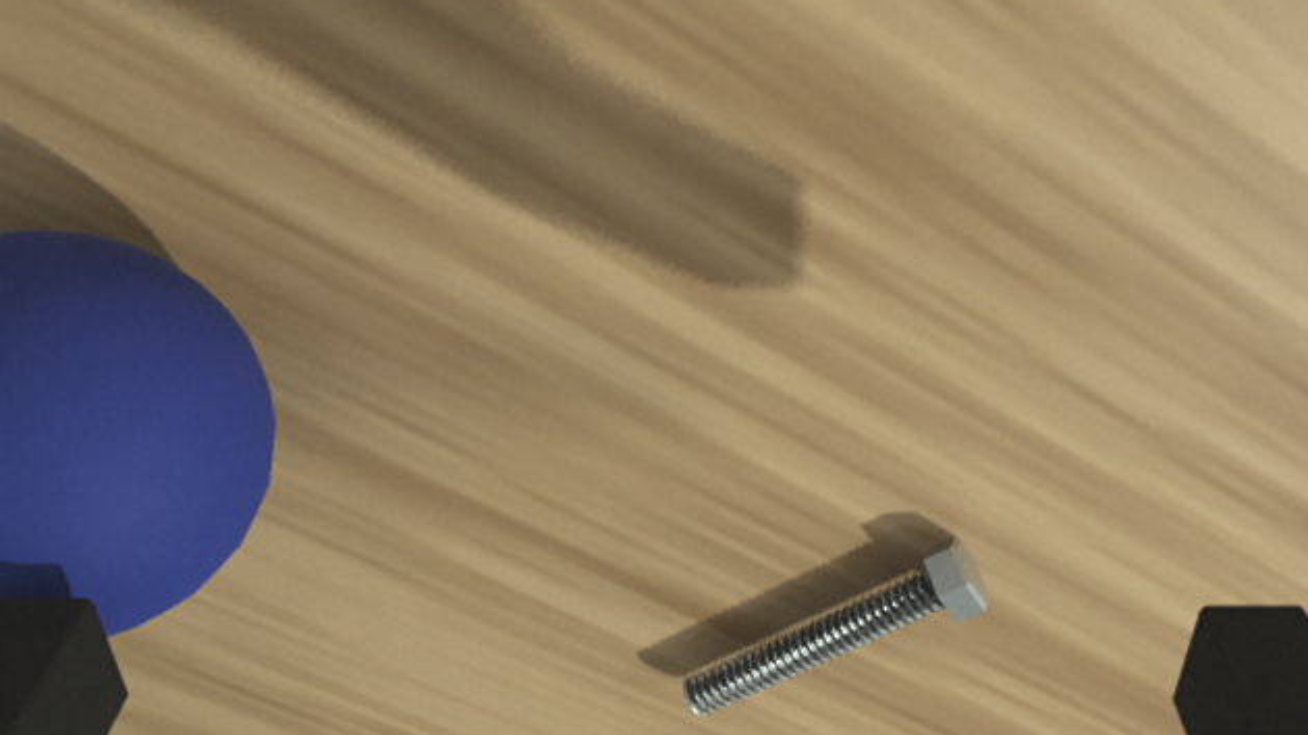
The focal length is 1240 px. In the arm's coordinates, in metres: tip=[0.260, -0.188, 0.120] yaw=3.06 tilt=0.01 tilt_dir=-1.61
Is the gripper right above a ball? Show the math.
Ball: at (121, 426)
Spot straight below the gripper: (671, 391)
Error right in the picture ≈ -0.049 m
Error up in the picture ≈ 0.018 m (measured parallel to the ground, though from here the point appears below the landing spot)
Picture right, in the arm's axes = (cos(yaw), sin(yaw)) = (cos(3.06), sin(3.06)) = (-0.997, 0.082)
Picture up, in the arm's axes = (-sin(yaw), cos(yaw)) = (-0.082, -0.997)
Move = error right · picture right + error up · picture up = -0.049 · (-0.997, 0.082) + 0.018 · (-0.082, -0.997) = (0.047, -0.022) m
Target = tip + move = (0.260, -0.188) + (0.047, -0.022) = (0.307, -0.210) m
Distance to move = √(0.047² + (-0.022)²) = 0.052 m
Lined up (within 0.02 m)? 0.052 ≥ 0.02, so no
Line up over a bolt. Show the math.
Bolt: at (846, 630)
Spot straight below the gripper: (671, 391)
Error right in the picture ≈ 0.024 m
Error up in the picture ≈ -0.033 m
Picture right, in the arm's axes = (cos(yaw), sin(yaw)) = (cos(3.06), sin(3.06)) = (-0.997, 0.082)
Picture up, in the arm's axes = (-sin(yaw), cos(yaw)) = (-0.082, -0.997)
Move = error right · picture right + error up · picture up = 0.024 · (-0.997, 0.082) + (-0.033) · (-0.082, -0.997) = (-0.021, 0.035) m
Target = tip + move = (0.260, -0.188) + (-0.021, 0.035) = (0.239, -0.153) m
Distance to move = √((-0.021)² + 0.035²) = 0.041 m
Lined up before moving (within 0.02 m)? 0.041 ≥ 0.02, so no
